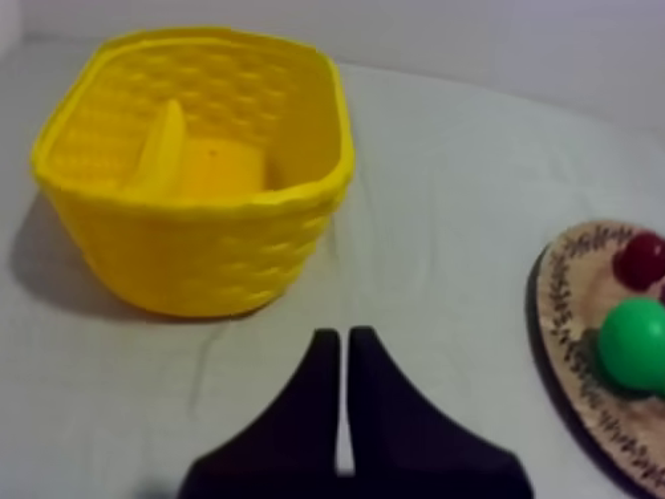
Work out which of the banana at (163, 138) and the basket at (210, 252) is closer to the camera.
basket
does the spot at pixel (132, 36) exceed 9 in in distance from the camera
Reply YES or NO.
YES
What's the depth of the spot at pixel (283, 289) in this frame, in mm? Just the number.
346
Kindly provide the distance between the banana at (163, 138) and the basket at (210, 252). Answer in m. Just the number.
0.208
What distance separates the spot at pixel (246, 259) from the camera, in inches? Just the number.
11.6
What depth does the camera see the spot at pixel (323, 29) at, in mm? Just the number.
631
